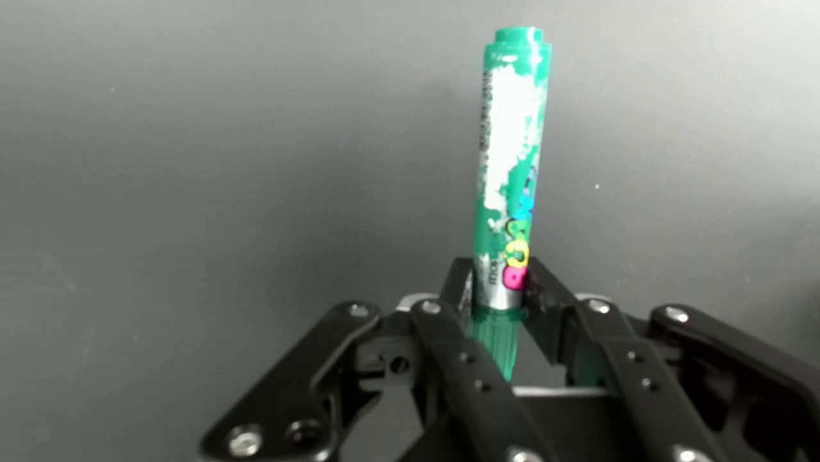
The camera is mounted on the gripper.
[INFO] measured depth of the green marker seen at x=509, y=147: 5.5 in.
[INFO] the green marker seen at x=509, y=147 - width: 0.7 in.
